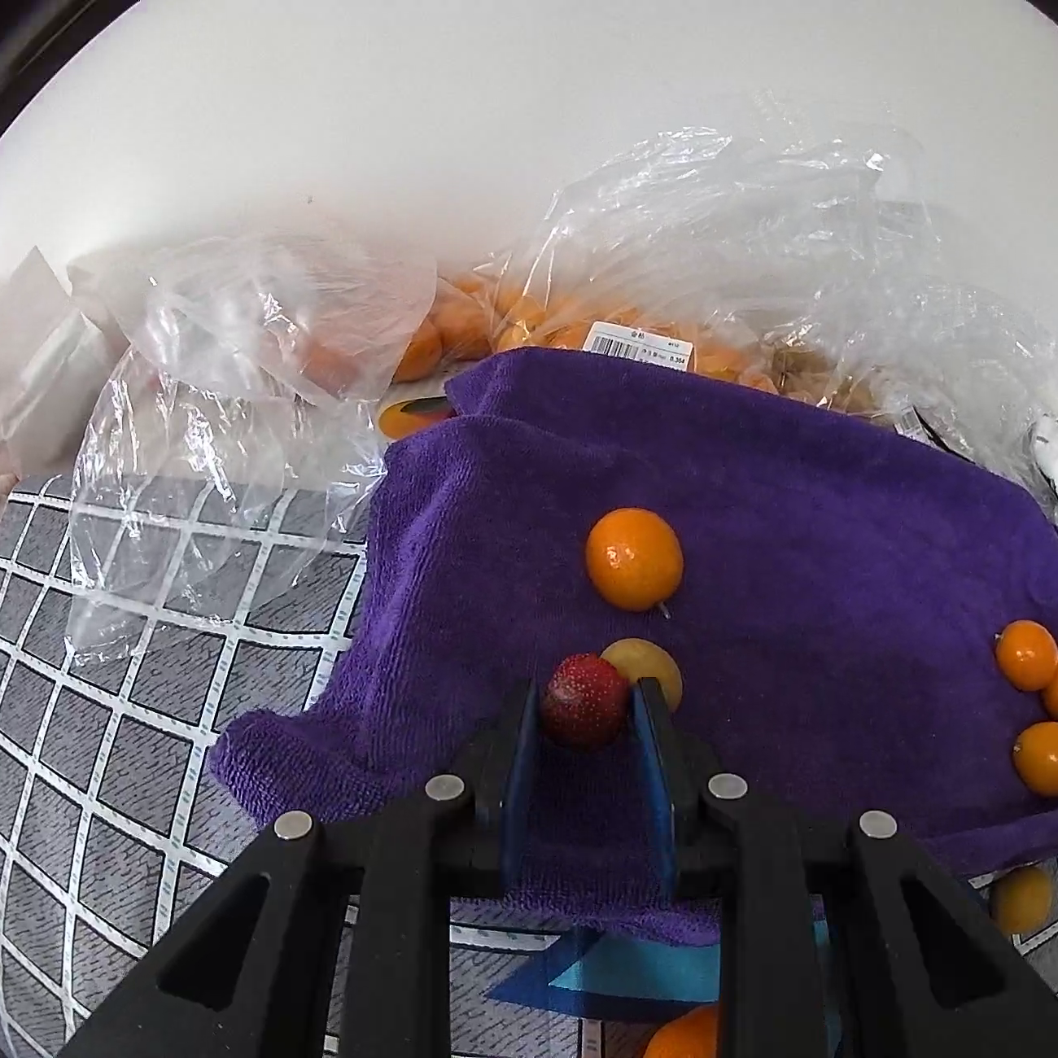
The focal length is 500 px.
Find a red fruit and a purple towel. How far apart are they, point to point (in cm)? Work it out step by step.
Red fruit: at (583, 703), depth ≈ 11.1 cm
Purple towel: at (855, 563), depth ≈ 20.2 cm
Difference in the image plane ≈ 12.7 cm
Depth difference = 20.2 − 11.1 = 9.1 cm
Total distance = √(difference in the image plane² + depth difference²) = √(12.7² + 9.1²) = 15.6 cm
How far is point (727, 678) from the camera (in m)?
0.157
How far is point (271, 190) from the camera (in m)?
0.236
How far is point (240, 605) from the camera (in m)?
0.148
